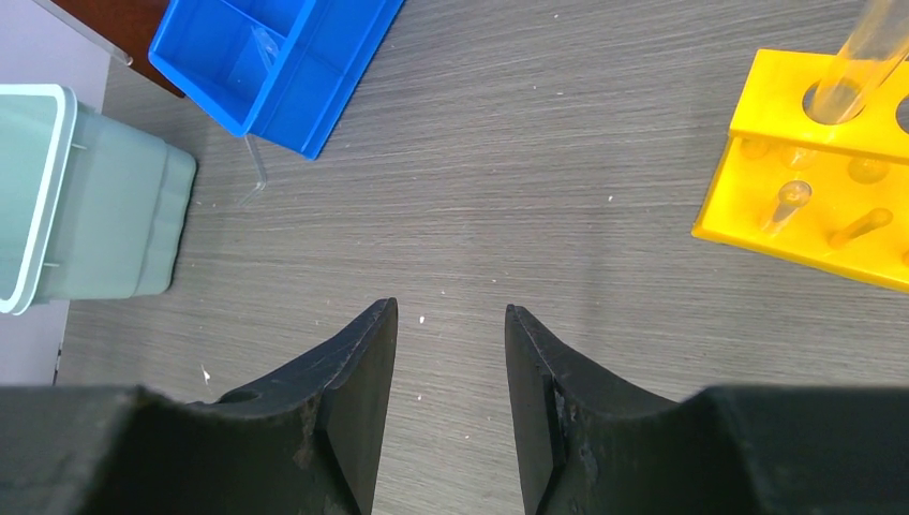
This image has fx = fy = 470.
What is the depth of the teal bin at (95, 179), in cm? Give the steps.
Real size ~ 18.2 cm
Edge pixels: (98, 114), (98, 298)
Size in pixels = 298 - 114 = 184 px
Depth = focal length * real size / size in pixels = 470 * 18.2 / 184 = 46.5 cm
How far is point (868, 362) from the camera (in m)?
0.25
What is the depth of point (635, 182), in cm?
31.6
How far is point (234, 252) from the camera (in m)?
0.50
